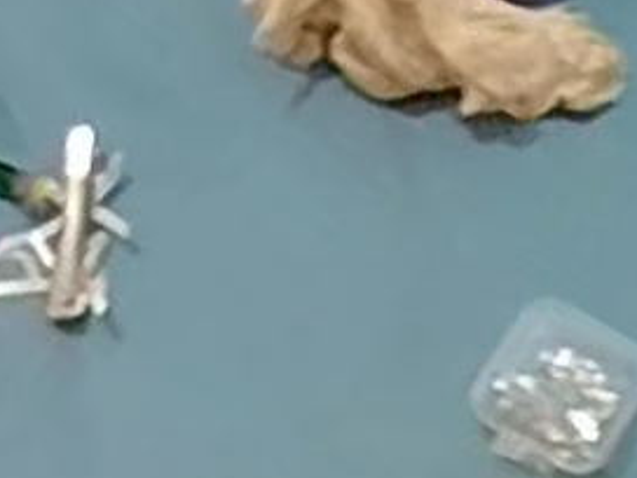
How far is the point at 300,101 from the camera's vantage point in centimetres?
42.5

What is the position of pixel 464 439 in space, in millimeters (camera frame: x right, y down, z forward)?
(34, 47, 364)

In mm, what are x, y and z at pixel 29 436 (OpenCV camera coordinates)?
(-68, 46, 367)

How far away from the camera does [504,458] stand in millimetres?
362

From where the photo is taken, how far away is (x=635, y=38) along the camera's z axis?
43.4cm

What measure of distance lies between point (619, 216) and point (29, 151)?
6.03 inches

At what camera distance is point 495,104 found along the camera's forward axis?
40.6 centimetres

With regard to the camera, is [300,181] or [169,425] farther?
[300,181]

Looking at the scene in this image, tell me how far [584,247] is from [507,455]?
2.36 inches

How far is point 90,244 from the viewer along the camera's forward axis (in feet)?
1.307

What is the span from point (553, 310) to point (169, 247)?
9.8 centimetres

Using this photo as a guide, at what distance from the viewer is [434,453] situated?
1.193 ft

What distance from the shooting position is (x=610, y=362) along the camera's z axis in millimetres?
371

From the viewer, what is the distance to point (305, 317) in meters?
0.382

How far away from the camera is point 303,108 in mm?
424

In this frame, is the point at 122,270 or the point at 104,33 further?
the point at 104,33

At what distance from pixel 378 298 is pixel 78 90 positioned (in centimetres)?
10.5

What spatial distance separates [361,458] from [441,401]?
0.076 ft

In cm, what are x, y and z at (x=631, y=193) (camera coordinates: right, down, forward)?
(8.0, -1.2, 39.9)

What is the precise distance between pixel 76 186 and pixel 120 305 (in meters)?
0.037
